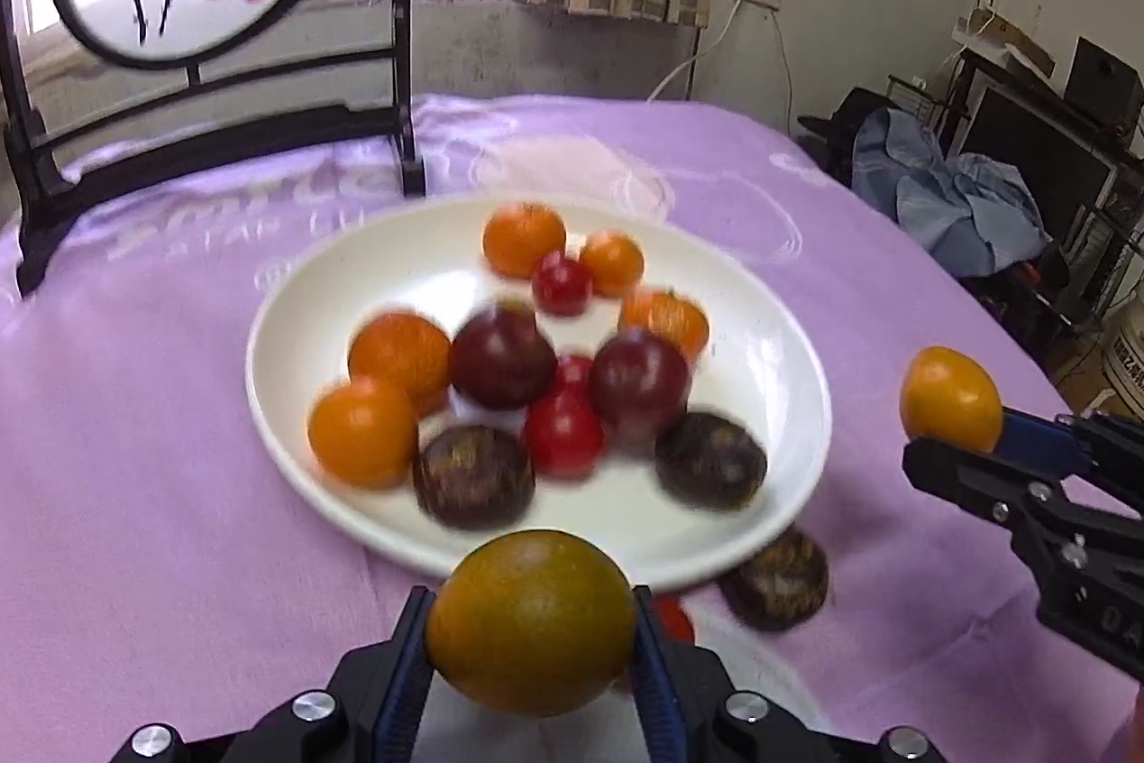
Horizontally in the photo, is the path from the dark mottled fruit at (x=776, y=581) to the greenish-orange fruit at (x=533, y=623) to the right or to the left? left
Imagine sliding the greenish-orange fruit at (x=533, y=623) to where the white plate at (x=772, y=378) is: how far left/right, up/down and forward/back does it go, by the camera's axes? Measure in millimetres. 118 right, 70 up, 157 forward
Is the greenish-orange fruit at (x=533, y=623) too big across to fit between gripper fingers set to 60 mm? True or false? False.
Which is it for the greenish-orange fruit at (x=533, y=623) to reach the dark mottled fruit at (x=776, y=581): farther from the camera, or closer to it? farther
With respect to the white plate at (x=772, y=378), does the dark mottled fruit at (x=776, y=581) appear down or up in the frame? down
